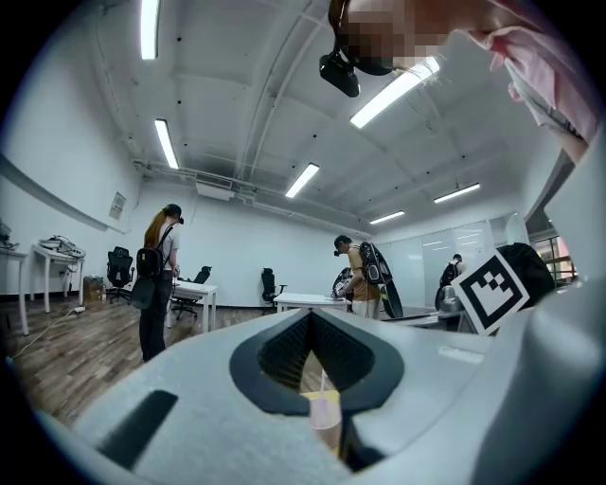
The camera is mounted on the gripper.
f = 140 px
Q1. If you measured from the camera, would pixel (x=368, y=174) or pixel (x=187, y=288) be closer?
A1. Pixel (x=187, y=288)

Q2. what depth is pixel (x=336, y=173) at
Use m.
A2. 3.48 metres

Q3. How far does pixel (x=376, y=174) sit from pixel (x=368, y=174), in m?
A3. 0.20 metres

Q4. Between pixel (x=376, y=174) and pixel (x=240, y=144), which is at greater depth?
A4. Pixel (x=376, y=174)

